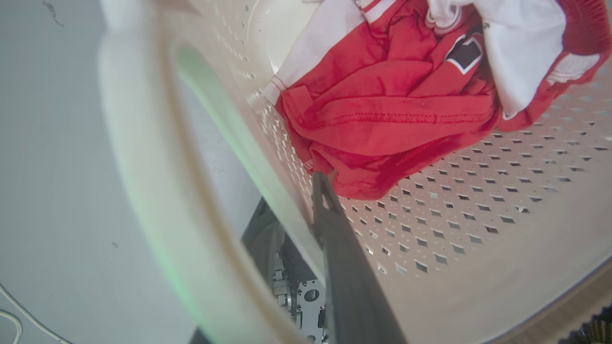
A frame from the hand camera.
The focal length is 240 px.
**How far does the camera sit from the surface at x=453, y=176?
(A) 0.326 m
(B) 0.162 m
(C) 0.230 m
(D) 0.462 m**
C

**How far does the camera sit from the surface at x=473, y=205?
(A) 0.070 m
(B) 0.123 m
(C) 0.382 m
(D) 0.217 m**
D

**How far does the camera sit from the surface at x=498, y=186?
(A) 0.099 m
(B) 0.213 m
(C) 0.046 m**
B

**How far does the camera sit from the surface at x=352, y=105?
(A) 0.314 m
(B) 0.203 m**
B

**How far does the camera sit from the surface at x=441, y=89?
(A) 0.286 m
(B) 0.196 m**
B

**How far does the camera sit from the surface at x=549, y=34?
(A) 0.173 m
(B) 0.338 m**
A

